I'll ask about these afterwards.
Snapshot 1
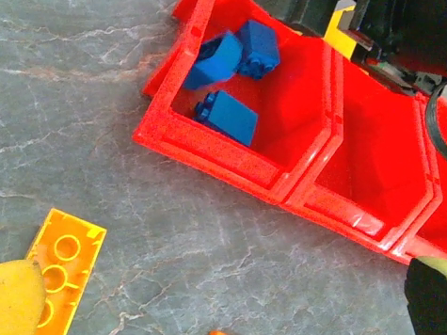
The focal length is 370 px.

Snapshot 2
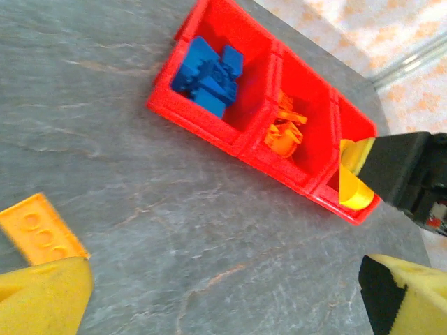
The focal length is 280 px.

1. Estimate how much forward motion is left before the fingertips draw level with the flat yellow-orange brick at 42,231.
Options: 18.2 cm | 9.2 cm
9.2 cm
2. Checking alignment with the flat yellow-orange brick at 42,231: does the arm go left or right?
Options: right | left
left
